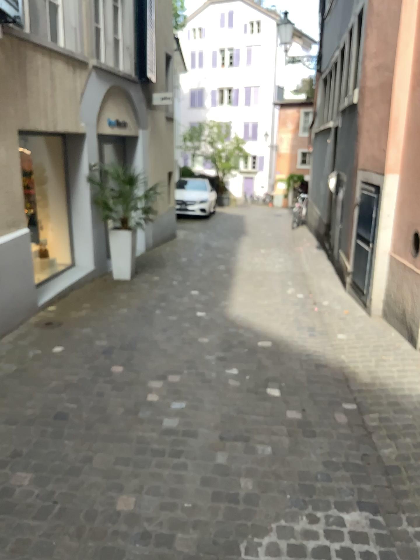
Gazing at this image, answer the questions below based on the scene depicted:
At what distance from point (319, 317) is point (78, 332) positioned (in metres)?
2.43

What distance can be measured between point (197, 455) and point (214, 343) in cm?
165

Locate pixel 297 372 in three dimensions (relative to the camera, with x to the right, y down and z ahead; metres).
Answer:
(0.69, 0.76, 3.65)

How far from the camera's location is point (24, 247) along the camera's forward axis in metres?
4.51

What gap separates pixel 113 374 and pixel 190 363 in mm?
614

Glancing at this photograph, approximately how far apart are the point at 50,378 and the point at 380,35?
173 inches

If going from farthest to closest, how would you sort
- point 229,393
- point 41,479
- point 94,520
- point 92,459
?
point 229,393, point 92,459, point 41,479, point 94,520

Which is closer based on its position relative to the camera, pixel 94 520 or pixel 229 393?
pixel 94 520

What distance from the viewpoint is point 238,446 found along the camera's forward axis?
2652 mm

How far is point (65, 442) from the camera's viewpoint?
2.62 metres

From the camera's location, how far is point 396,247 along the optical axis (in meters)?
4.45

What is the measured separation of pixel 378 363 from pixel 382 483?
1507mm

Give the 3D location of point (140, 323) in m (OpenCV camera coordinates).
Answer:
(-0.67, 0.48, 4.56)

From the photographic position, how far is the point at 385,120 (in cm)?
444

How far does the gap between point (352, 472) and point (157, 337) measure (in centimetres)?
222

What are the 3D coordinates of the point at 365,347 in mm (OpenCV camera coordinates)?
(1360, 644, 4094)

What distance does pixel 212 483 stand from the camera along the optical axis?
2334mm

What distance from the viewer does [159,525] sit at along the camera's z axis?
206cm

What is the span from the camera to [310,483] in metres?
2.37

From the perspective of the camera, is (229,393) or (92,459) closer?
(92,459)

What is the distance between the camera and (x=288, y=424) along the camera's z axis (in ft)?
9.51

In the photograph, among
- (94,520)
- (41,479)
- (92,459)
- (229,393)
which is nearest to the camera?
(94,520)
